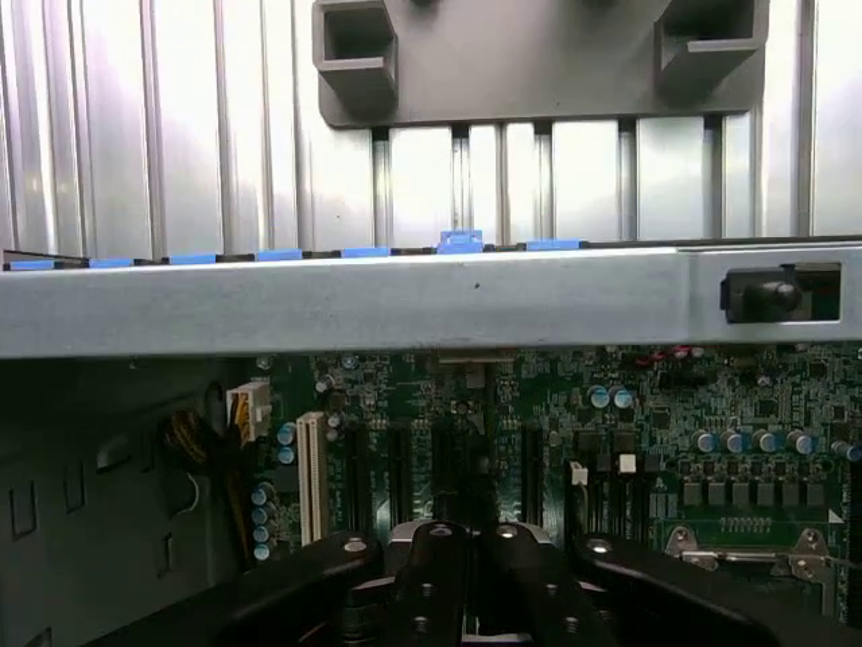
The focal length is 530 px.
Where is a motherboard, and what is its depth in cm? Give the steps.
Pixel: (710, 454)
Edges: (256, 482), (851, 482)
Apparent span = 851 − 256 = 595 px
Actual span ≈ 27.1 cm
Distance from the camera = focal length × actual span ÷ apparent span = 530 × 27.1 ÷ 595 = 24.1 cm
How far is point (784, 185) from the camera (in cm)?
24.5
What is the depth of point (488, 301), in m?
0.09
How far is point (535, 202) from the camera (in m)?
0.26
